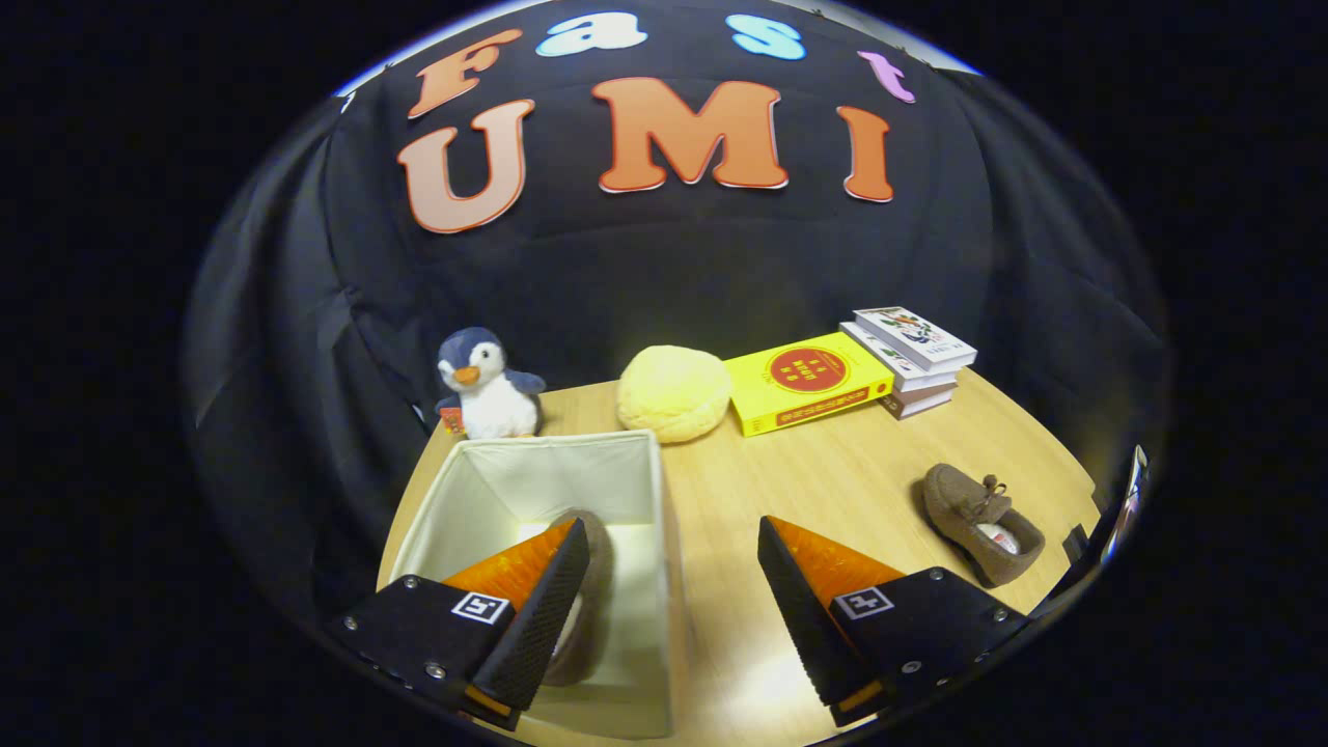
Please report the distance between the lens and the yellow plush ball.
That's 42.3 cm.
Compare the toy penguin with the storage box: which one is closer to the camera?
The storage box sits closer.
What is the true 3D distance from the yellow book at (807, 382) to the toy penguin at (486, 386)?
Just about 47.0 cm.
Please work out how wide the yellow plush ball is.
Somewhere near 15.4 cm.
